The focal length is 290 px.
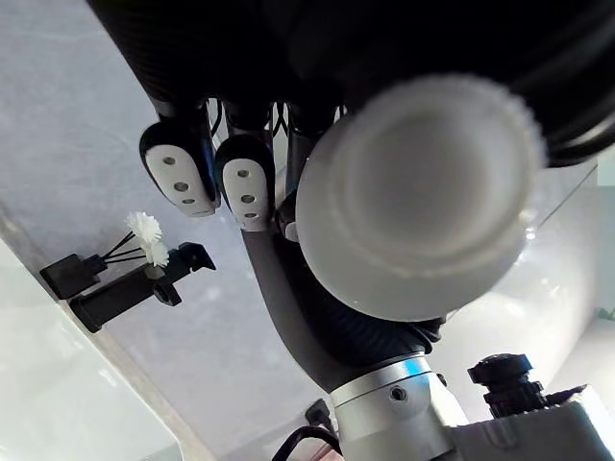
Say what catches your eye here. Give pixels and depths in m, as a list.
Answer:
- white cap (423, 197): 0.080 m

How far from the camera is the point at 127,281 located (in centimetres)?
35.8

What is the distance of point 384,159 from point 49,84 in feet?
1.556

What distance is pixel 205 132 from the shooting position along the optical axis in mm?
94

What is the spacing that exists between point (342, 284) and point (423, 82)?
64mm

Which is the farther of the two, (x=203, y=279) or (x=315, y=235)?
(x=203, y=279)

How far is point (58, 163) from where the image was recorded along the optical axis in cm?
37.0

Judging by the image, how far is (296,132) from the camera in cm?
10.2

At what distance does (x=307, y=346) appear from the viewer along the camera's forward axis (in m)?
0.149

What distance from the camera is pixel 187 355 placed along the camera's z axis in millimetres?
483

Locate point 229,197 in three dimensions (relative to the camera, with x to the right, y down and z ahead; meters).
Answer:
(-0.031, -0.016, 0.108)

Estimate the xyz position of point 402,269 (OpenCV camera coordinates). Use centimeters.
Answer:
(2.8, 0.9, 9.2)

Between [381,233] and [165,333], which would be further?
[165,333]

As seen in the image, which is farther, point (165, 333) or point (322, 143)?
point (165, 333)

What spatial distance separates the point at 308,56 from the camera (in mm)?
62

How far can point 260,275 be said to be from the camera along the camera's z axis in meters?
0.157

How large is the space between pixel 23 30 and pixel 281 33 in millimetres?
481

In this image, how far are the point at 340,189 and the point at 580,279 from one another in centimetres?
168.0
